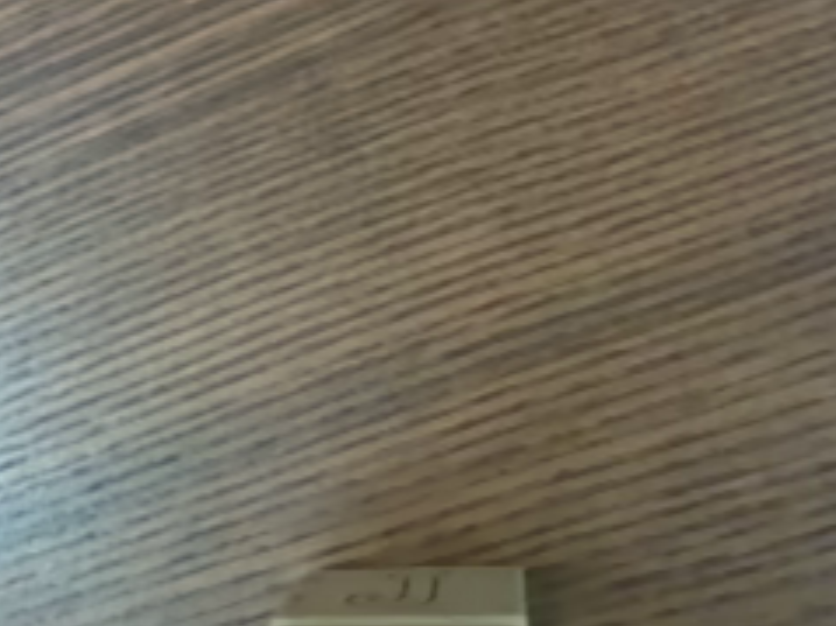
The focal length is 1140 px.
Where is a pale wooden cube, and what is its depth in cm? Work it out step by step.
Position in the image: (344, 596)
Edge pixels: (288, 598), (526, 598)
Apparent span = 526 - 288 = 238 px
Real span ~ 3.0 cm
Distance = focal length * real span / apparent span = 1140 * 3.0 / 238 = 14.4 cm
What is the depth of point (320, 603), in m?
0.142
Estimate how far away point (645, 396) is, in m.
0.155
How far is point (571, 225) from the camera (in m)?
0.154
